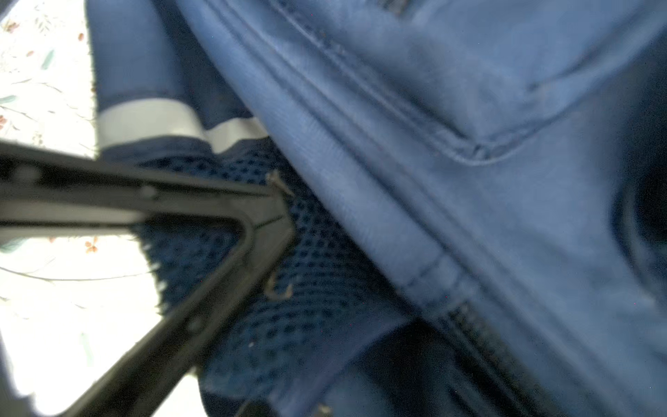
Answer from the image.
Give me the depth of the spot at pixel (x=511, y=370).
Approx. 4.9 centimetres
Estimate the distance between the camera and the spot at pixel (x=74, y=280).
Approx. 15.1 centimetres
Is it the spot at pixel (x=167, y=71) or the spot at pixel (x=75, y=29) that's closer to the camera?
The spot at pixel (x=167, y=71)
how far away is the spot at pixel (x=66, y=327) from the camera in this shot
Approx. 14.4 centimetres
does the spot at pixel (x=152, y=94) exceed 3 centimetres in distance from the camera
Yes
What's the z-distance of the spot at pixel (x=92, y=308) from the camera?
Approx. 14.5 centimetres
